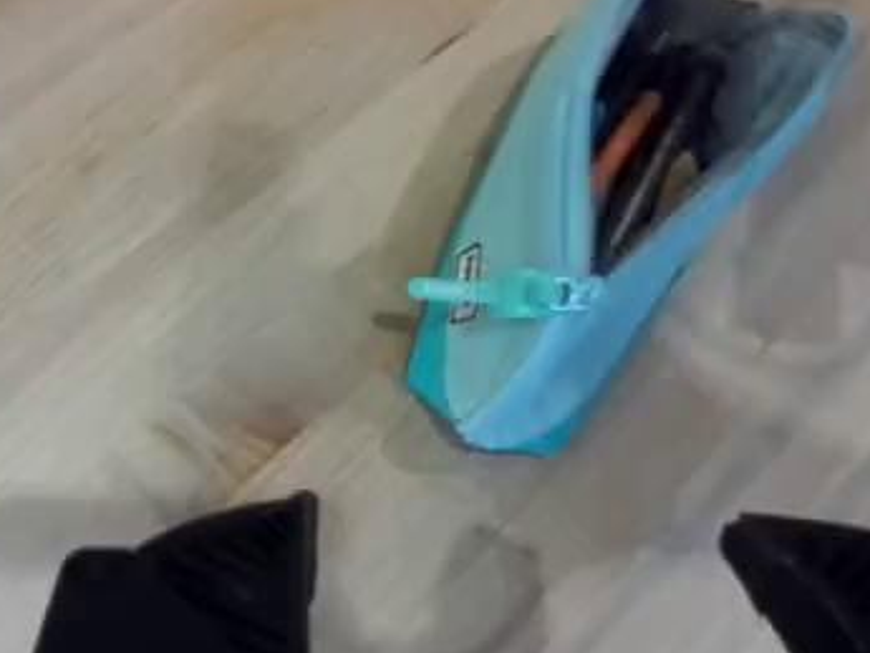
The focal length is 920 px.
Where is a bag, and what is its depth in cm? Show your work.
Location: (533, 326)
Edge pixels: (512, 117), (694, 257)
Span in the image = √((694 − 512)² + (257 − 117)²) = 230 px
Actual span ≈ 9.1 cm
Distance from the camera = focal length × actual span / span in the image = 920 × 9.1 / 230 = 36.4 cm
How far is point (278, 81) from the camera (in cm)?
40.9
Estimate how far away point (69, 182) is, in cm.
38.6
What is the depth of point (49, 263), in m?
0.380
